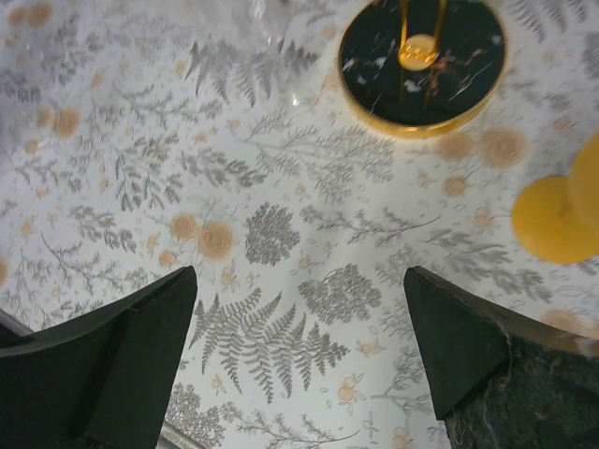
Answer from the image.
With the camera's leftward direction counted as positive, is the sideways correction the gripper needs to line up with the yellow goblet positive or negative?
negative
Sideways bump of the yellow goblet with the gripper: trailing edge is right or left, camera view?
left
